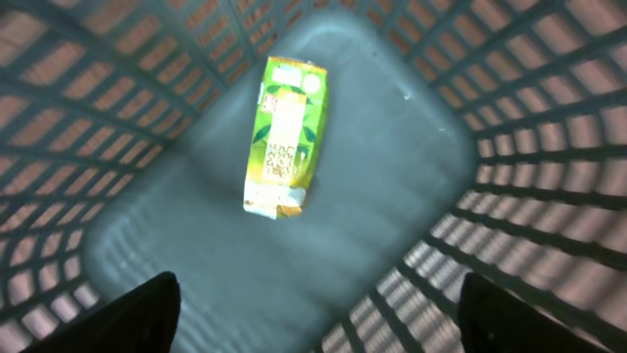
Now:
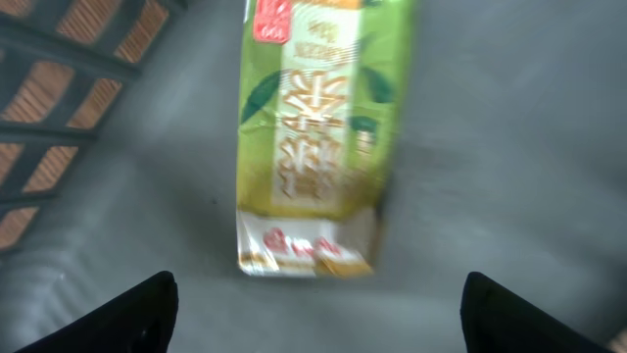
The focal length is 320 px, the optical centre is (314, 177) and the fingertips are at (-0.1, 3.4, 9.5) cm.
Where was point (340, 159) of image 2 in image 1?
[292, 162]
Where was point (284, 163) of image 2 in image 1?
[268, 162]
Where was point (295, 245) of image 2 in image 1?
[269, 197]
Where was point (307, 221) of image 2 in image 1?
[276, 186]
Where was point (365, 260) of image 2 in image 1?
[299, 205]
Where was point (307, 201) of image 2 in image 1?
[277, 178]
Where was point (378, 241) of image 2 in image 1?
[306, 202]
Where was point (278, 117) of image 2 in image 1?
[268, 143]
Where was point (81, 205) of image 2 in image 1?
[154, 178]
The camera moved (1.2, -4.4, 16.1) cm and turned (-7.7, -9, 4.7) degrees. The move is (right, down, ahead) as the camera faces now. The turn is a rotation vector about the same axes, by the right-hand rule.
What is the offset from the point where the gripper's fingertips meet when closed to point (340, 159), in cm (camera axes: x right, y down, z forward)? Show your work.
Same point in image 1: (292, 162)
Lens distortion: small
With the camera's turn undone = (292, 162) rotated by (7.7, 9, -4.7) degrees = (339, 118)
Disparity in y = 118 - 159 = -41 px
Pixels from centre = 118 - 177 = -59 px
Depth = (focal length · move down - pixels from centre · move ahead) / disparity = (320 · (-4.4) - (-59) · 16.1) / (-41) = (-1408 - (-949.9)) / (-41) = -458.1 / (-41) = 11.2 cm
Right of the camera = (x - centre x) · depth / focal length = (340 - 314) · 11.2 / 320 = 0.9 cm
Down from the camera = (y - centre y) · depth / focal length = (159 - 177) · 11.2 / 320 = -0.6 cm
From the fingertips = (right, down, depth) - fingertips = (0.9, -0.6, 11.2) - (-0.1, 3.4, 9.5) = (1.0, -4.0, 1.7) cm
Between the fingers? no
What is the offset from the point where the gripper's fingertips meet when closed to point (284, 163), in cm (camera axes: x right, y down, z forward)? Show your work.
Same point in image 1: (268, 162)
Lens distortion: small
With the camera's turn undone = (268, 162) rotated by (7.7, 9, -4.7) degrees = (315, 121)
Disparity in y = 121 - 163 = -42 px
Pixels from centre = 121 - 177 = -56 px
Depth = (focal length · move down - pixels from centre · move ahead) / disparity = (320 · (-4.4) - (-56) · 16.1) / (-42) = (-1408 - (-901.6)) / (-42) = -506.4 / (-42) = 12.1 cm
Right of the camera = (x - centre x) · depth / focal length = (284 - 314) · 12.1 / 320 = -1.1 cm
Down from the camera = (y - centre y) · depth / focal length = (163 - 177) · 12.1 / 320 = -0.5 cm
From the fingertips = (right, down, depth) - fingertips = (-1.1, -0.5, 12.1) - (-0.1, 3.4, 9.5) = (-1.0, -3.9, 2.6) cm
Between the fingers? no
